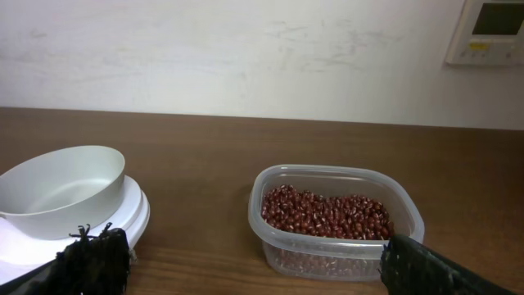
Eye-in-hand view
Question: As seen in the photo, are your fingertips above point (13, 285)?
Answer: Yes.

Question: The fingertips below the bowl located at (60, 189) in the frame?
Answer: Yes.

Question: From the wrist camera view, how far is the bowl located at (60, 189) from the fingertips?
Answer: 32.6 centimetres.

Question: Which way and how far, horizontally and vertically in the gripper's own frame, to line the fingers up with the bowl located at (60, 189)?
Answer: Left 24.0 centimetres, then down 10.7 centimetres.

